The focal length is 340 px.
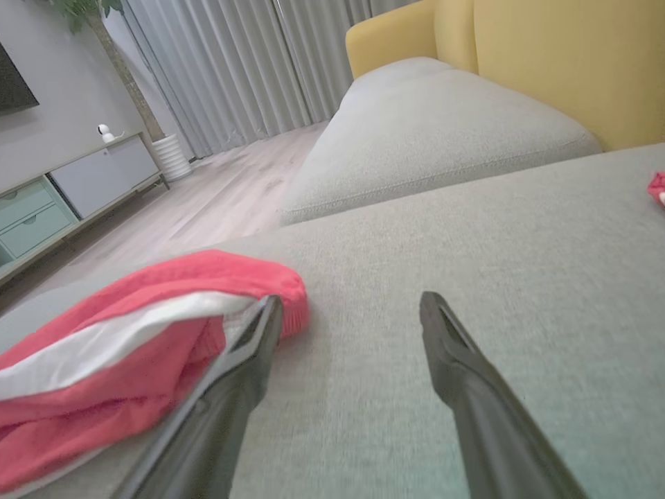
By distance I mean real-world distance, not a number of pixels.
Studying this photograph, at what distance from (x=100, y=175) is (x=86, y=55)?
1.275 metres

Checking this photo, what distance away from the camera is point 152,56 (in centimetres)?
355.8

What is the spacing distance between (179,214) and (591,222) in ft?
7.441

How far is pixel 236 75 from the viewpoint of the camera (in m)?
3.550

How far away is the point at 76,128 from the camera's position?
2.671 m

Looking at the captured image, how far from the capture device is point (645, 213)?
0.230 metres

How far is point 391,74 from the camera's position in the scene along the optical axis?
1.710m

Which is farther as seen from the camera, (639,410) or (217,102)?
(217,102)

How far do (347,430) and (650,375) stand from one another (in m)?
0.141

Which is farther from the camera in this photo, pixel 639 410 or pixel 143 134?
pixel 143 134

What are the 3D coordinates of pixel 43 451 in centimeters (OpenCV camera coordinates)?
(-17.5, 12.2, 19.6)

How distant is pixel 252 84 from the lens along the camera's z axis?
3.572 m

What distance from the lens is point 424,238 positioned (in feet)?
0.944

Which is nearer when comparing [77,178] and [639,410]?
[639,410]

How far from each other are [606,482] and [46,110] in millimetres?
3329

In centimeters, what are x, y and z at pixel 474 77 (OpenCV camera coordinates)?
(43.8, -53.0, 106.9)

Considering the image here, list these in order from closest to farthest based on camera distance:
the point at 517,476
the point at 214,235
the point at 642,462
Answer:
the point at 517,476 → the point at 642,462 → the point at 214,235

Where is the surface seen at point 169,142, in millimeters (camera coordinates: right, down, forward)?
(-1447, -947, 3163)

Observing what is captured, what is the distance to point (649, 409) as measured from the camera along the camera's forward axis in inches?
5.00

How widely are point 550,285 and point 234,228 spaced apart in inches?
61.96

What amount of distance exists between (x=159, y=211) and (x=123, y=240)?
0.409 m

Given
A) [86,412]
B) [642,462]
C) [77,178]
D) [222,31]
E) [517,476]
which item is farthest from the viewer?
[222,31]

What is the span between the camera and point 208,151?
3.956 meters
